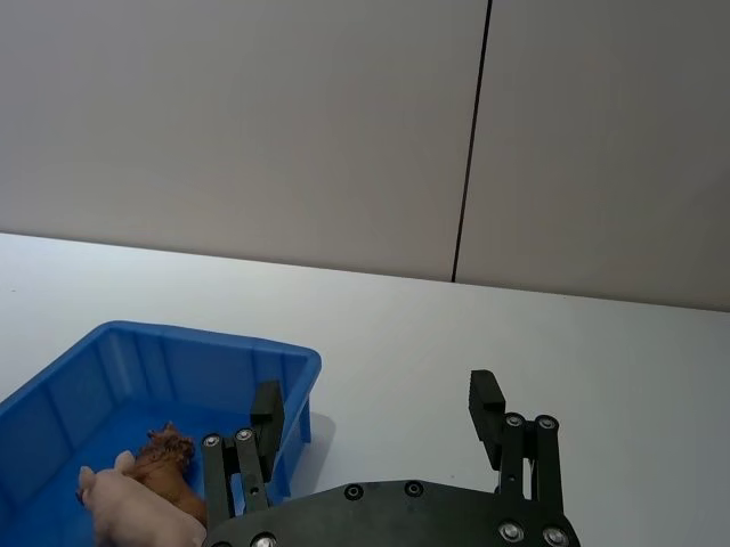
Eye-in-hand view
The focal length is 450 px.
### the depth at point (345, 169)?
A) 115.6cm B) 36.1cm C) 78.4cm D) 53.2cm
D

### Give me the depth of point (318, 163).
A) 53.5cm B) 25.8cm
A

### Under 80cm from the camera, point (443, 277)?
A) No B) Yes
B

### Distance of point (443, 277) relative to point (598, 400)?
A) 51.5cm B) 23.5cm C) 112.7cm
B

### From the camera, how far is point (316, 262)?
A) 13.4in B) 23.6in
B

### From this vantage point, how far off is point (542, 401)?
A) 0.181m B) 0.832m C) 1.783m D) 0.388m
D

